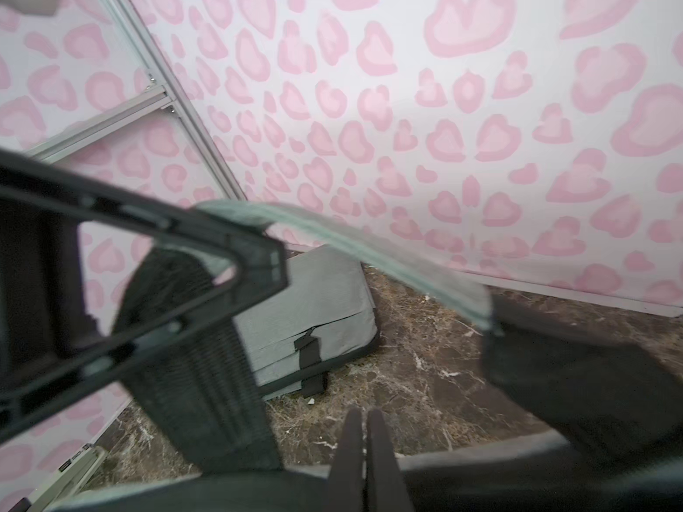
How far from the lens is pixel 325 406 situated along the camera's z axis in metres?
0.46

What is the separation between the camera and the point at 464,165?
1.441 feet

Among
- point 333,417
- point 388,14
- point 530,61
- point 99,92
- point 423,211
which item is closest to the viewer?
point 530,61

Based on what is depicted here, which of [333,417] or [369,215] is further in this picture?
[369,215]

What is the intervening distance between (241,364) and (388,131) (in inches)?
17.86

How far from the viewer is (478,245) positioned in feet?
1.70

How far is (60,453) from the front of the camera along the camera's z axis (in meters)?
0.59

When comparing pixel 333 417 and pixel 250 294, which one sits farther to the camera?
pixel 333 417

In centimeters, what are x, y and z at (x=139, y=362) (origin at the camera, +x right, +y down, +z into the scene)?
(-4.9, 2.4, 7.5)

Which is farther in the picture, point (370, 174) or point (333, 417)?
point (370, 174)

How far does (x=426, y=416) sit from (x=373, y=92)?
44.8 centimetres

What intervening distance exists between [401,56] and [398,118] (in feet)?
0.26

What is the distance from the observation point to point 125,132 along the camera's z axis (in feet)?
2.02

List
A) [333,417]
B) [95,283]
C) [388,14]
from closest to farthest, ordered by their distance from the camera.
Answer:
[388,14]
[333,417]
[95,283]

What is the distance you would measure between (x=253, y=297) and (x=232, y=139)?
2.238 ft

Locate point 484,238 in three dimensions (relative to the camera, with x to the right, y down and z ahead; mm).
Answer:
(253, -29, 501)

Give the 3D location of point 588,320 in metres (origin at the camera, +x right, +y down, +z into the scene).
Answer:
(0.368, 0.089, 0.411)

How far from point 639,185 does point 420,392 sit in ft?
1.24

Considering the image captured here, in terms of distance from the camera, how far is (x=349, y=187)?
59.3 cm

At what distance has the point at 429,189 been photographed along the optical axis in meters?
0.50

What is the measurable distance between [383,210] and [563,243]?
307 millimetres

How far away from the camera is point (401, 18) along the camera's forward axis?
1.206 feet

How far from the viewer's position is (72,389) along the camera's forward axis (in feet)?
0.23
